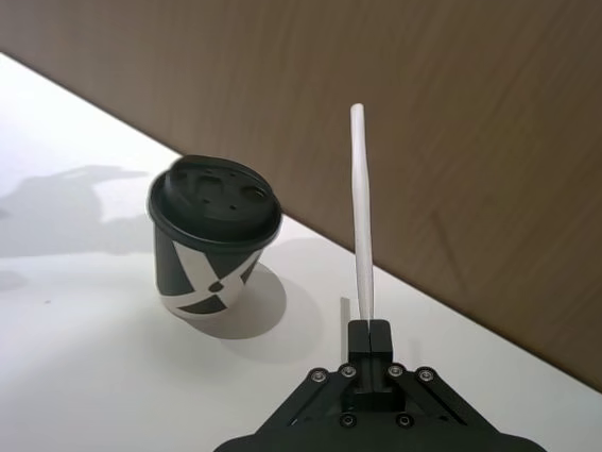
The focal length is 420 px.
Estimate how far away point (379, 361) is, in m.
0.153
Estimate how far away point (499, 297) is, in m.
0.437
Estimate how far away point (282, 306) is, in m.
0.355
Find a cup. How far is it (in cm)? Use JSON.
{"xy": [213, 207], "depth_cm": 25.5}
